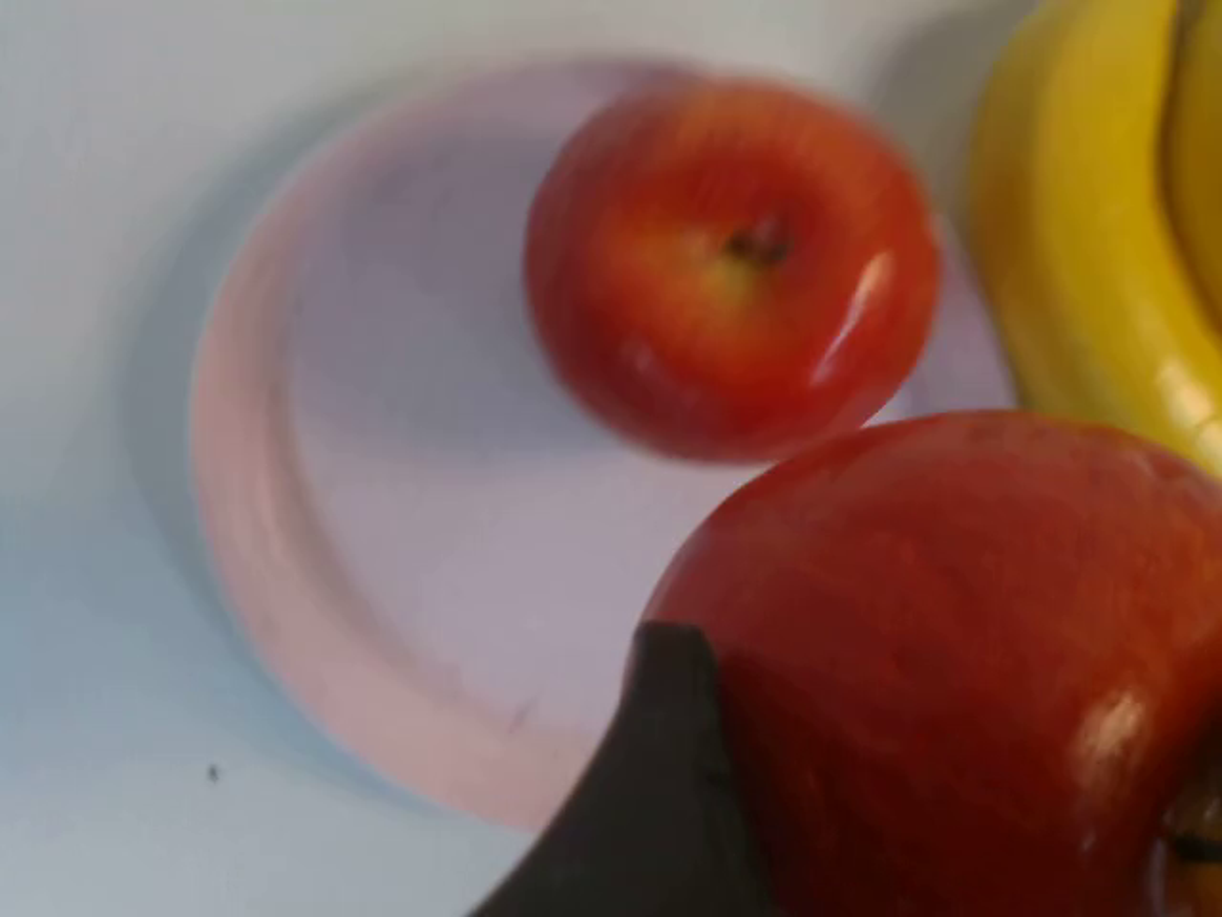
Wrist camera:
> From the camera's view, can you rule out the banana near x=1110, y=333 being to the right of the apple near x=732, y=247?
No
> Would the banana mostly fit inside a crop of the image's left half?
No
